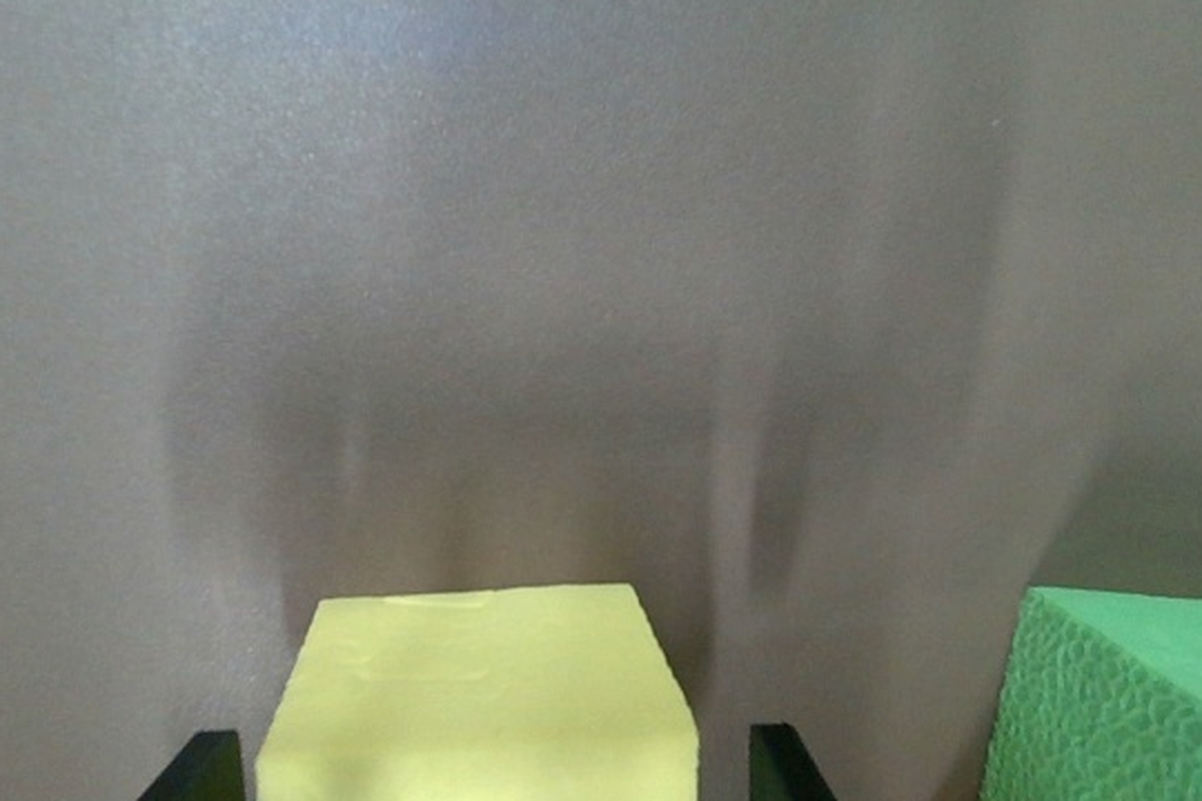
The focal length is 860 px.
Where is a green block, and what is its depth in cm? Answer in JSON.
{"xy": [1125, 744], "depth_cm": 15.8}
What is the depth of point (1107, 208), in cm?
17.5
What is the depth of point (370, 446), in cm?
16.8
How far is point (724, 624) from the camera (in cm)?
18.3
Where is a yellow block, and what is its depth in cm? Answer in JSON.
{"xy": [477, 757], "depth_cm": 11.7}
